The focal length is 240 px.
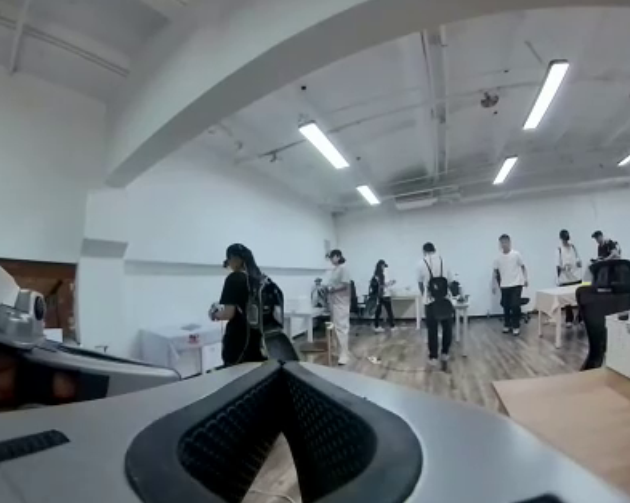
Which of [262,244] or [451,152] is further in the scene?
[451,152]

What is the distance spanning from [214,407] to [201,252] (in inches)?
114.87

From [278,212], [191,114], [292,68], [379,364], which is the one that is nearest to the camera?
[292,68]

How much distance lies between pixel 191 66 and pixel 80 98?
1.579 m

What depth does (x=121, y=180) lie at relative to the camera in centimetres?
156.6

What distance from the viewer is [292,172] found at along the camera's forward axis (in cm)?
423.9

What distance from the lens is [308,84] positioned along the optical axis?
95.82 inches

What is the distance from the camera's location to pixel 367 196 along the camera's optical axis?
15.163 ft

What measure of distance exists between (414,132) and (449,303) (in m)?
2.625

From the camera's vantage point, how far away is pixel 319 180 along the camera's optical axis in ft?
15.940

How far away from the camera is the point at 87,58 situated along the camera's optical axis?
3.690ft

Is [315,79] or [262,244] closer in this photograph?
[315,79]

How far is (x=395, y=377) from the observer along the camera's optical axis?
8.806ft

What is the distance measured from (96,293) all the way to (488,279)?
6.581 meters

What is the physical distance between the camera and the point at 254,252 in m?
3.530

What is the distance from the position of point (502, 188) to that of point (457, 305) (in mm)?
3377

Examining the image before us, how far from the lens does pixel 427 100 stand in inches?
101.13

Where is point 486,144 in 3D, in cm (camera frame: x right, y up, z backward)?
(332.6, 198.4, -398.3)

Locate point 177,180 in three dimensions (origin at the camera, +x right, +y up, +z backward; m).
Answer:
(-1.544, 0.811, -2.395)

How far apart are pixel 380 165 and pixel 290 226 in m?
2.132

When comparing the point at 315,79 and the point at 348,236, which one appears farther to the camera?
the point at 348,236

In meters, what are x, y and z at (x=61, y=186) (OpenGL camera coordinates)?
(-2.067, 0.533, -1.326)

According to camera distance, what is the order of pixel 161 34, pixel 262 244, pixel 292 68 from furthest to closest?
pixel 262 244
pixel 161 34
pixel 292 68
